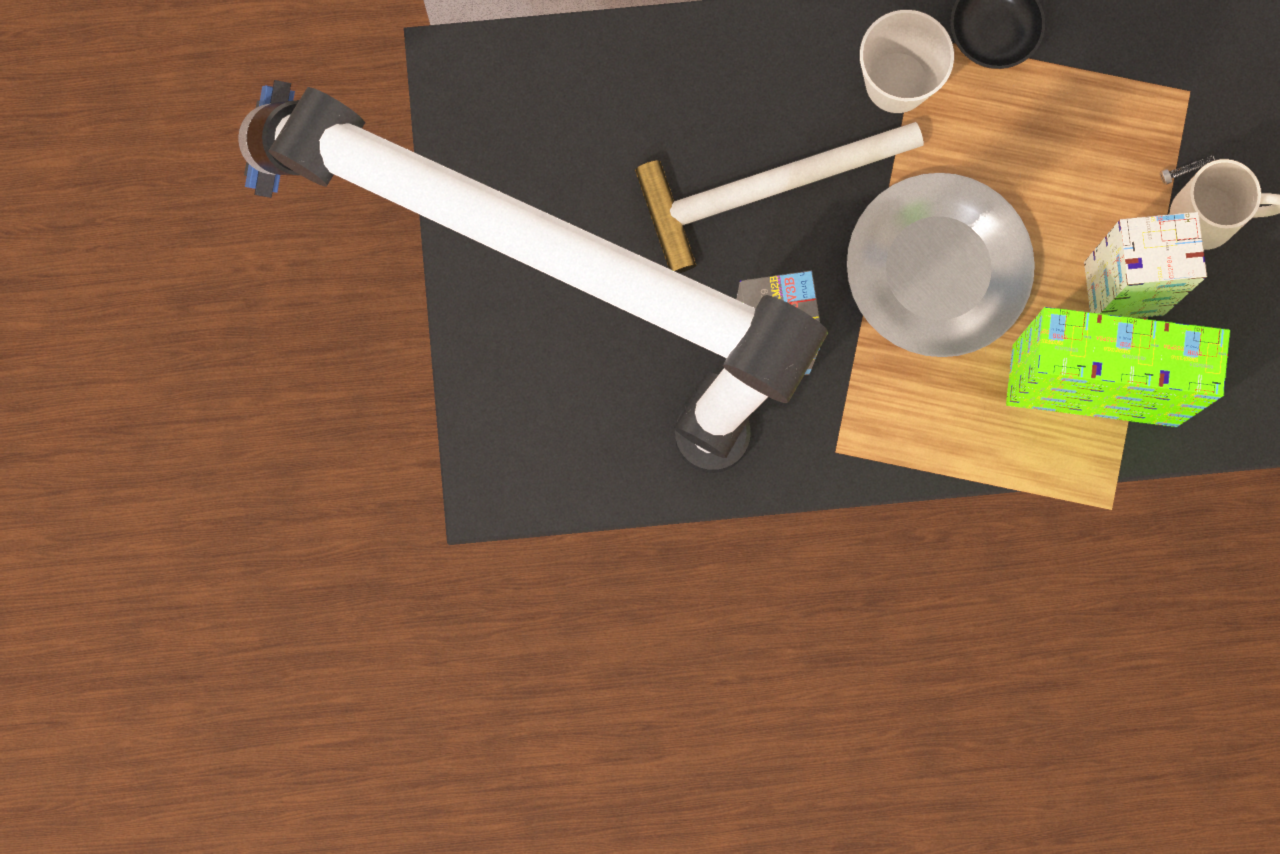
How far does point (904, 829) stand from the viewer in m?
3.442

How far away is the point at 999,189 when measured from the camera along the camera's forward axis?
2618 mm

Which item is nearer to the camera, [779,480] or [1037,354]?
[1037,354]

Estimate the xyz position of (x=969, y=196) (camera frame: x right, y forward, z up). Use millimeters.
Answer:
(324, 2602, 227)

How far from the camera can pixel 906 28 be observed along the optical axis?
257.6 cm

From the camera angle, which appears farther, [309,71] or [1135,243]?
[309,71]

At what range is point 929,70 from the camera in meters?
2.615

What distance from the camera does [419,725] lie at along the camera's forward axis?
346.1cm

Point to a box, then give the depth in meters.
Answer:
(1145,265), 2.404 meters

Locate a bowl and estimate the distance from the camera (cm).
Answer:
(997, 30), 263.6 cm

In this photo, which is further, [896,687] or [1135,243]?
[896,687]

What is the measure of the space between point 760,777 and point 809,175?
1108mm

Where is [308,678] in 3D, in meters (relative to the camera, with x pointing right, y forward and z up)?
(-0.435, 3.469, -0.330)

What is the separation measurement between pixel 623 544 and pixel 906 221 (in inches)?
39.20

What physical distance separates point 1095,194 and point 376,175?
84.4 cm

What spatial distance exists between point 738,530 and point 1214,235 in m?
1.088

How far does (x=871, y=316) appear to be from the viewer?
258.1cm

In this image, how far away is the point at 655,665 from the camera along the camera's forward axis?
136.65 inches

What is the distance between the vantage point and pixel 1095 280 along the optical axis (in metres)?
2.557
